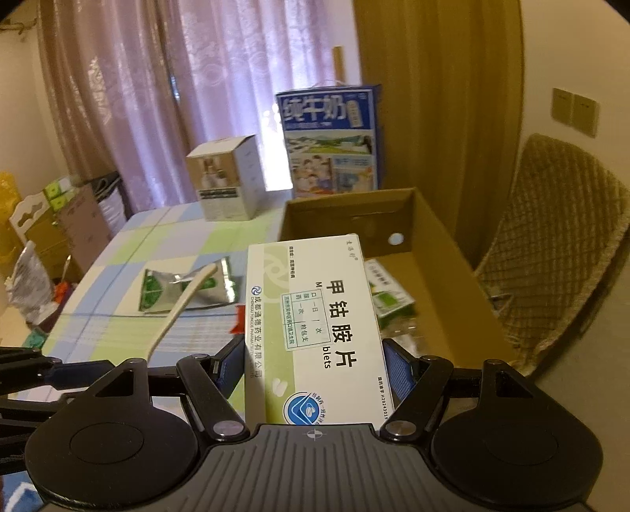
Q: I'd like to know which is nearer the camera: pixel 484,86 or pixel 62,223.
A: Of pixel 484,86 and pixel 62,223, the camera is closer to pixel 484,86.
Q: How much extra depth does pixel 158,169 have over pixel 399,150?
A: From the viewpoint, pixel 158,169 is farther than pixel 399,150 by approximately 0.747 m.
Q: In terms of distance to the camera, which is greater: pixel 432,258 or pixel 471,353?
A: As for pixel 432,258 and pixel 471,353, the farther away is pixel 432,258.
